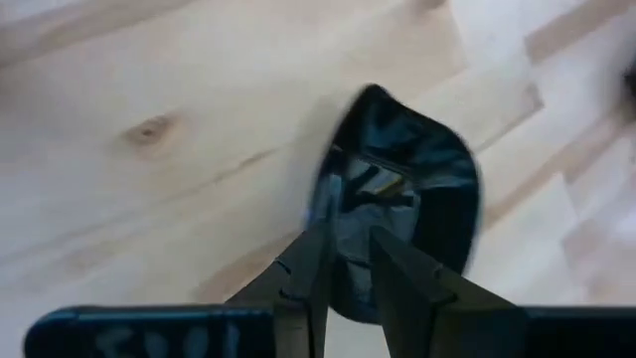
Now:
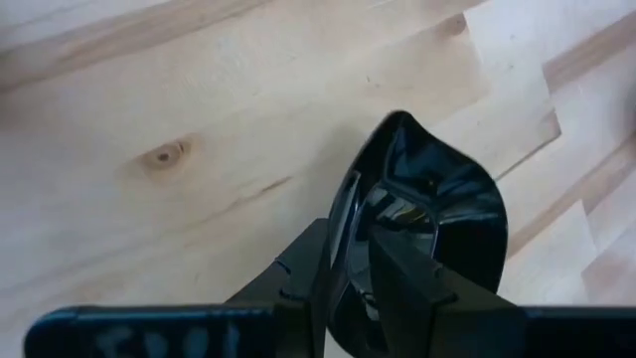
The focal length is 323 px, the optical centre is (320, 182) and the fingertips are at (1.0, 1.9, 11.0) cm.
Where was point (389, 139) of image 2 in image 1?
[364, 113]
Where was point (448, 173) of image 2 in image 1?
[424, 142]
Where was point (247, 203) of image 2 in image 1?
[232, 175]
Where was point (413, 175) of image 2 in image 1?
[391, 146]
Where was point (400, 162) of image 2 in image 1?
[378, 134]
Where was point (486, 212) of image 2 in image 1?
[461, 178]
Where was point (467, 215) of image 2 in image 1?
[444, 181]
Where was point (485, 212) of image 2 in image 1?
[460, 178]
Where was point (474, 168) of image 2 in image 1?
[449, 137]
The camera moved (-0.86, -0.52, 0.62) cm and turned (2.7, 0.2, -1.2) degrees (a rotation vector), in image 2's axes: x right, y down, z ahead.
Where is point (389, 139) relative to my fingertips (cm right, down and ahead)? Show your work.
Match in image 1: (364, 113)
Lens distortion: small
Corrected for the turn = (364, 113) rotated by (-2.7, -0.2, 1.2) degrees = (364, 130)
Shift in x = 364 - 389 = -25 px
Pixels from centre = 364 - 320 = 44 px
Depth = (focal length · move right - pixels from centre · move ahead) / shift = (323 · (-0.86) - 44 · 0.62) / (-25) = (-277.78 - 27.28) / (-25) = -305.06 / (-25) = 12.2 cm
Right of the camera = (x - centre x) · depth / focal length = (389 - 320) · 12.2 / 323 = 2.6 cm
Down from the camera = (y - centre y) · depth / focal length = (139 - 182) · 12.2 / 323 = -1.6 cm
Offset = (right, down, depth) - fingertips = (2.6, -1.6, 12.2) - (1.0, 1.9, 11.0) = (1.6, -3.5, 1.2) cm
Between the fingers? no
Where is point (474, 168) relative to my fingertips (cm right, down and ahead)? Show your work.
Match in image 1: (449, 137)
Lens distortion: small
Corrected for the turn = (449, 137) rotated by (-2.7, -0.2, 1.2) degrees = (448, 155)
Shift in x = 448 - 474 = -26 px
Pixels from centre = 448 - 320 = 128 px
Depth = (focal length · move right - pixels from centre · move ahead) / shift = (323 · (-0.86) - 128 · 0.62) / (-26) = (-277.78 - 79.36) / (-26) = -357.14 / (-26) = 13.7 cm
Right of the camera = (x - centre x) · depth / focal length = (474 - 320) · 13.7 / 323 = 6.5 cm
Down from the camera = (y - centre y) · depth / focal length = (168 - 182) · 13.7 / 323 = -0.6 cm
Offset = (right, down, depth) - fingertips = (6.5, -0.6, 13.7) - (1.0, 1.9, 11.0) = (5.5, -2.5, 2.7) cm
Between the fingers? no
